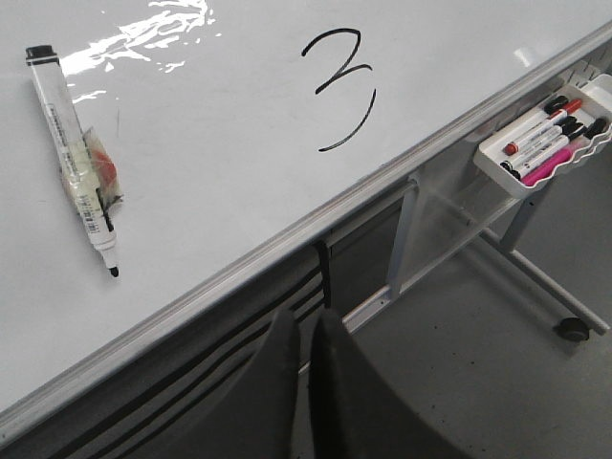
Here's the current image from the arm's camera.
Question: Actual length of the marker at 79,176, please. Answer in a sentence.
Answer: The actual length of the marker at 79,176 is close to 136 millimetres.

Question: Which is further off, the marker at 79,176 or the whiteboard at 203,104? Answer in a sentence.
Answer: Between the whiteboard at 203,104 and the marker at 79,176, the one that lies farther from the camera is the whiteboard.

